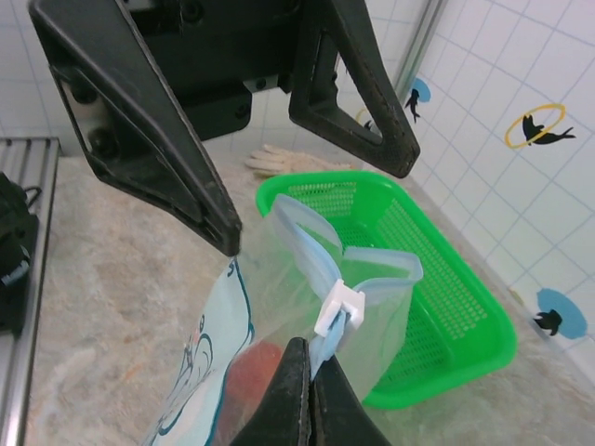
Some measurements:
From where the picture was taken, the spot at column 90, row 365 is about four hundred fifteen millimetres away.
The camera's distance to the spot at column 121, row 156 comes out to one hundred twenty-nine millimetres.
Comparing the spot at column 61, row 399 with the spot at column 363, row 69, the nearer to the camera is the spot at column 363, row 69.
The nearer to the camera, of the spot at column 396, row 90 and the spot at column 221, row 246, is the spot at column 221, row 246.
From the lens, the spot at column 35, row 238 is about five hundred seventeen millimetres away.
